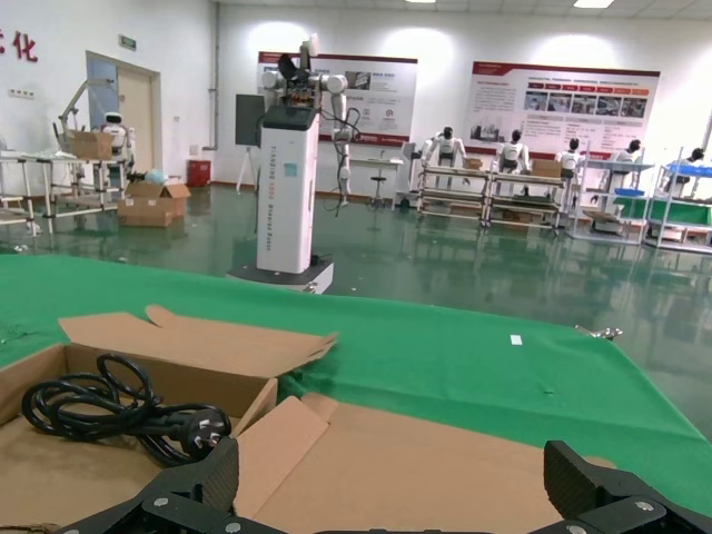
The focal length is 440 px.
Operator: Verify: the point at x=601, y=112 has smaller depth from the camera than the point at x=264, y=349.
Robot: Nope
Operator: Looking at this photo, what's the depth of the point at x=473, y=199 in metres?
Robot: That's 5.96 m.
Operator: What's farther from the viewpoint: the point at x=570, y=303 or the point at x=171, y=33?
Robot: The point at x=171, y=33, by depth.
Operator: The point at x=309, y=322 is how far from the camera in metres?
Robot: Around 0.72 m.
